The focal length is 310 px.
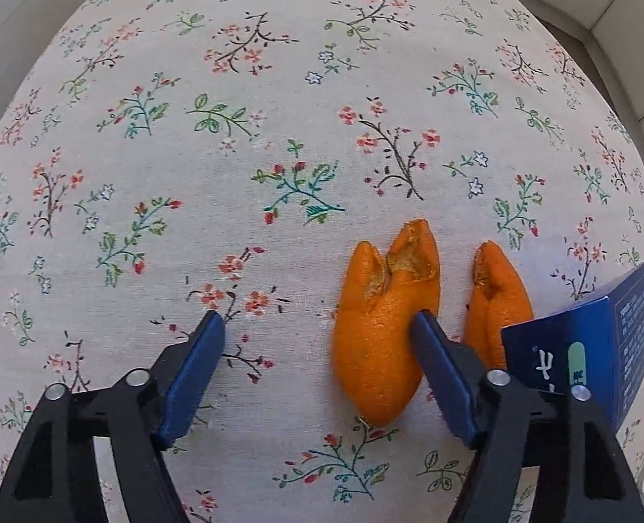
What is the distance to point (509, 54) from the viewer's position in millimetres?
168

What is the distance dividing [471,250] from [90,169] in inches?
8.16

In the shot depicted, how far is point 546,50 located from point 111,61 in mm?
364

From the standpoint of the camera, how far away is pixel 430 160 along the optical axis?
0.144 metres

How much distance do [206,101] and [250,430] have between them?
16.4 cm

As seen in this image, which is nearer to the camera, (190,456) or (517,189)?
(190,456)

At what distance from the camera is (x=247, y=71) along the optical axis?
14.7 cm

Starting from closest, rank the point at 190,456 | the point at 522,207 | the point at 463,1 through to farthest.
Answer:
the point at 190,456, the point at 522,207, the point at 463,1

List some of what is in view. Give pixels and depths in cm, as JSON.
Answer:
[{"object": "orange peel", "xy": [381, 327], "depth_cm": 10.9}]

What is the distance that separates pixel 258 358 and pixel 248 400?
1.9 cm

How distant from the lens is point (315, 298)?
0.130 metres

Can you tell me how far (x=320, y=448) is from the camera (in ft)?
0.385

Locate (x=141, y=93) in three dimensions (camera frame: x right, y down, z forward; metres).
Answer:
(-0.109, -0.098, 0.144)

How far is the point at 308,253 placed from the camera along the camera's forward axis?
0.133 meters

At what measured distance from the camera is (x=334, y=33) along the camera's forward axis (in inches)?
6.03

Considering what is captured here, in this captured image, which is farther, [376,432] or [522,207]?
[522,207]

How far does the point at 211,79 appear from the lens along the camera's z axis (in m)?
0.146

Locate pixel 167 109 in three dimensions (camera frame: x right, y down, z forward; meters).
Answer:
(-0.086, -0.083, 0.143)
